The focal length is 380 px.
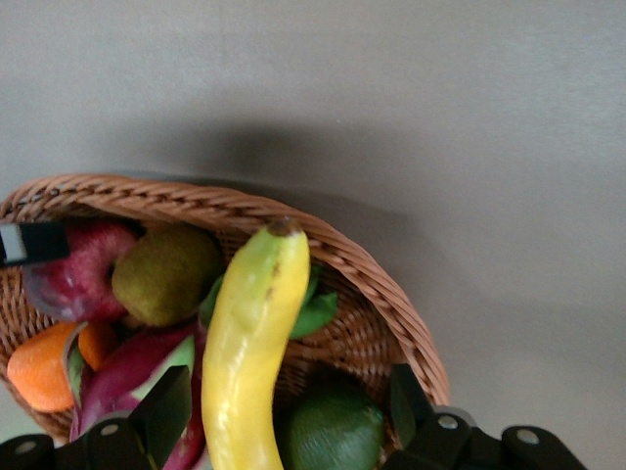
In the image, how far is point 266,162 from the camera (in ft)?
0.835

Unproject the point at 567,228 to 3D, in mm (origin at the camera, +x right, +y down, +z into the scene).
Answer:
(144, -5, 214)

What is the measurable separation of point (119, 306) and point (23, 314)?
0.106m

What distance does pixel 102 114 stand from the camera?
28.0 centimetres

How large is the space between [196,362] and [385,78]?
0.198m

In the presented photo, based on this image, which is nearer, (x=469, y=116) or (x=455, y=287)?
(x=469, y=116)

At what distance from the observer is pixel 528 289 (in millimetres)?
229

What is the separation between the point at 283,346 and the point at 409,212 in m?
0.112

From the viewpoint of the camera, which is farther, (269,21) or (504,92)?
(269,21)

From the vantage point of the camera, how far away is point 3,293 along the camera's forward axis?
0.286 meters

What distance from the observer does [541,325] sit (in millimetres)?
233

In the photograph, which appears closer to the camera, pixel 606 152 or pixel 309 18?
pixel 606 152

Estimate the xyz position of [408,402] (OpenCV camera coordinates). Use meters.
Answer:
(0.030, 0.053, 0.121)

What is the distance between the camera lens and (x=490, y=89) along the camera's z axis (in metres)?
0.206

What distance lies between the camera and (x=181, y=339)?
242mm

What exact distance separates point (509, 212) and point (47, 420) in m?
0.365

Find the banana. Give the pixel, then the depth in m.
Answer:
(252, 348), 0.180 m

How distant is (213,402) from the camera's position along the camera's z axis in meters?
0.190
